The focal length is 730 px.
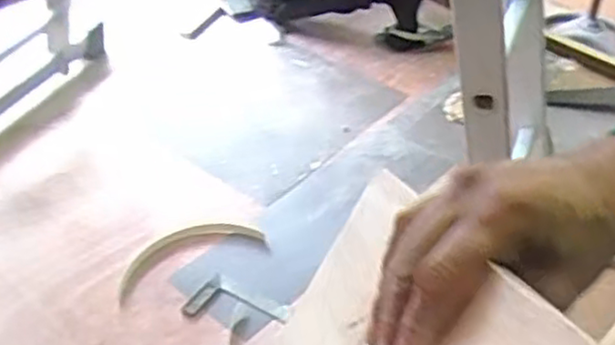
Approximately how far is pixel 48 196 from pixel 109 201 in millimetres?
130

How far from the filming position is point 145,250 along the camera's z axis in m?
1.373

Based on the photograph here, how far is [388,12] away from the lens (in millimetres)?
2012

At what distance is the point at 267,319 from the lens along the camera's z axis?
1.263 m

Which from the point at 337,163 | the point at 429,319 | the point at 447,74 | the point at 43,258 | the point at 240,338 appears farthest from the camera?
the point at 447,74

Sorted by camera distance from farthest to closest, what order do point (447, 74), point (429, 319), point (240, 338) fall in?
point (447, 74)
point (240, 338)
point (429, 319)

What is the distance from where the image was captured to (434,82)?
1.828 meters

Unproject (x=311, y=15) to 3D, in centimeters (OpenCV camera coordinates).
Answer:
(1.0, -43.9, 203.5)

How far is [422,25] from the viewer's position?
206.7 centimetres

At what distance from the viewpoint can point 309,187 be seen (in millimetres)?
1494

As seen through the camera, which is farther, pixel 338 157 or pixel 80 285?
pixel 338 157

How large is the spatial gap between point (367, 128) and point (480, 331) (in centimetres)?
140.4

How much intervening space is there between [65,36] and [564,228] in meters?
1.606

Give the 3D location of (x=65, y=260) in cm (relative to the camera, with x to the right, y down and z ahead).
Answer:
(-44.8, 16.3, 135.2)

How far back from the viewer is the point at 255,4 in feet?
6.829

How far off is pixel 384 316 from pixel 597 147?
0.153m

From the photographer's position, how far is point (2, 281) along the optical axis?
51.53 inches

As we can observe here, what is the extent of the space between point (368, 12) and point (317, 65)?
0.247 m

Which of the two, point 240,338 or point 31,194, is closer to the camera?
point 240,338

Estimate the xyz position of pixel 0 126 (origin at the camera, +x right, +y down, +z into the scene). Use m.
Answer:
(-0.695, -0.105, 1.661)

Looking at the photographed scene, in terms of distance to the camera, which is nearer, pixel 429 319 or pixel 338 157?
pixel 429 319

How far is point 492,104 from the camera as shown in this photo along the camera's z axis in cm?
99.6

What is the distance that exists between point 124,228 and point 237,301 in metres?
0.336
